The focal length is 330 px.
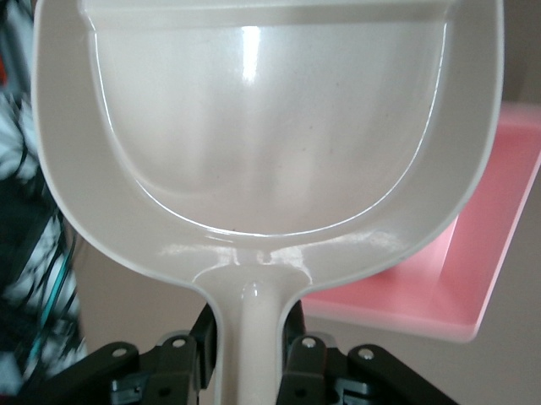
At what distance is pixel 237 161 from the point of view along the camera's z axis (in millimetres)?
204

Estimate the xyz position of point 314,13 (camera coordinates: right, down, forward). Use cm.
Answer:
(2.3, -11.1, 18.6)

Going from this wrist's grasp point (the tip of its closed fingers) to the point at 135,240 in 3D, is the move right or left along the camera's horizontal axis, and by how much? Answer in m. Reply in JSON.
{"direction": "left", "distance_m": 0.060}

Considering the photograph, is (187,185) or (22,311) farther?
(22,311)

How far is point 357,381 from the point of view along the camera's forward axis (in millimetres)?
104

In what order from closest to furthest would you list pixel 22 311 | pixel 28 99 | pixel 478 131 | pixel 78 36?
pixel 478 131
pixel 78 36
pixel 28 99
pixel 22 311

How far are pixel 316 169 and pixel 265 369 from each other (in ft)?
0.385

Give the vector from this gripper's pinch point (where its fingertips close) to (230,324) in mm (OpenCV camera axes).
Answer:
(-8, -12, -24)

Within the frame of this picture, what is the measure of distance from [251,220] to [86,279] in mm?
456

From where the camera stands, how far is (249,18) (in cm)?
18.9

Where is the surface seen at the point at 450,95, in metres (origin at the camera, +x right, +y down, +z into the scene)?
(0.100, -0.062, 0.183)

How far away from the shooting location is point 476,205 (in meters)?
0.364

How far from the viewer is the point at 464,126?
0.566ft

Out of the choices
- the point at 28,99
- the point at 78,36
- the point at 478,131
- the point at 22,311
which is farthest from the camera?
the point at 22,311

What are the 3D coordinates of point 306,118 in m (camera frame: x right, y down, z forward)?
(0.020, -0.053, 0.197)

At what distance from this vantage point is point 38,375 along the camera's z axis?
0.575 metres

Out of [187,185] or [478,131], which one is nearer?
[478,131]

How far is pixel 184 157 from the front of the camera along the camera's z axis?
0.204 m

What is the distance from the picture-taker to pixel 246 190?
20.4 centimetres

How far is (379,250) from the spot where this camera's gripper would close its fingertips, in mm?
76

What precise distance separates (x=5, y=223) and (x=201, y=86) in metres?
0.468

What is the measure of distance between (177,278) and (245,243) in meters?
0.048

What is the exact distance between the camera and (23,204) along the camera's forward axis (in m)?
0.488

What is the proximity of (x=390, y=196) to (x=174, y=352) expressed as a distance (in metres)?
0.140

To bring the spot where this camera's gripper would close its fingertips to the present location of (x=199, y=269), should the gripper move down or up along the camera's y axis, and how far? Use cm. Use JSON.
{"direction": "up", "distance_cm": 3.0}

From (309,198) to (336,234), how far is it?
0.027m

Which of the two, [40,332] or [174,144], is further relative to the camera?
[40,332]
